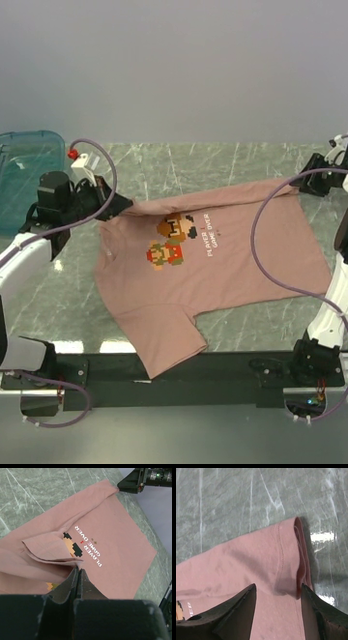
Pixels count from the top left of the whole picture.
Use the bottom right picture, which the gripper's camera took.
What lateral correction lines the TCP up with the t-shirt at (251, 564)?
My estimate is 3.2 cm left.
Along the gripper's pointing direction, how far is the fingertip plane from the t-shirt at (251, 564)?
4.5 cm forward.
